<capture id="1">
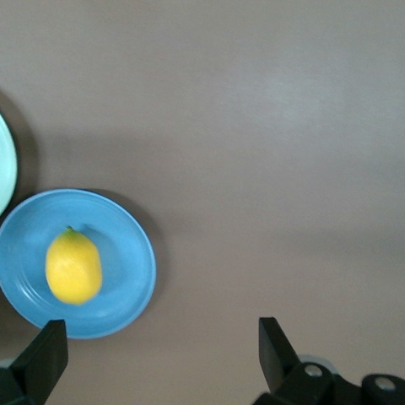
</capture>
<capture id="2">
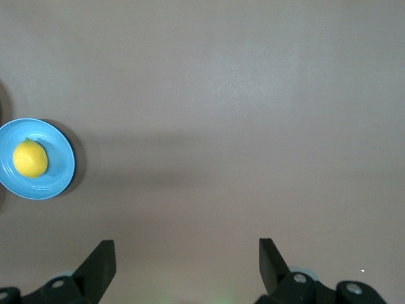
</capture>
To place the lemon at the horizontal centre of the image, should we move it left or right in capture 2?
right
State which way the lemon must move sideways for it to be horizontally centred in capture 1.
right
